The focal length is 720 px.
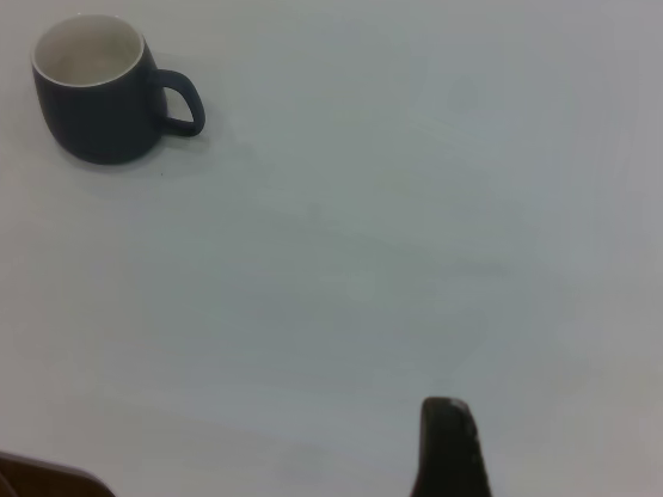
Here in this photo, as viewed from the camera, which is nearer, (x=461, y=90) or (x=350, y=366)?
(x=350, y=366)

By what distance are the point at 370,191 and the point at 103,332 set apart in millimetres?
230

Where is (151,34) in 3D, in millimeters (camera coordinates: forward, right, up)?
(672, -166, 198)

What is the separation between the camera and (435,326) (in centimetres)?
51.9

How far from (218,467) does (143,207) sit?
0.215 meters

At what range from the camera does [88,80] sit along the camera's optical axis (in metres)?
0.546

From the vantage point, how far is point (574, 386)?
1.633 feet

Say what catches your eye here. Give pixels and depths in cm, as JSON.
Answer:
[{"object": "grey cup", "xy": [100, 90], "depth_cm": 51.7}]

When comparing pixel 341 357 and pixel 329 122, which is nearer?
pixel 341 357

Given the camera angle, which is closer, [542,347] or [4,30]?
[542,347]

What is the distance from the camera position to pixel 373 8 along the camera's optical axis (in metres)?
0.696

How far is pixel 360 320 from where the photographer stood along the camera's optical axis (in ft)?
1.708

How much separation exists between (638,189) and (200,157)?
355 mm

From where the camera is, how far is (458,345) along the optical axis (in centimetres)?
51.2

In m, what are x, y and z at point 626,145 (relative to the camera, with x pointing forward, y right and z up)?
(0.612, 0.246, 0.086)

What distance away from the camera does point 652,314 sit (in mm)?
528

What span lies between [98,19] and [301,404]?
31.0cm

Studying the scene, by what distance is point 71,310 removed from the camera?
52.0 cm
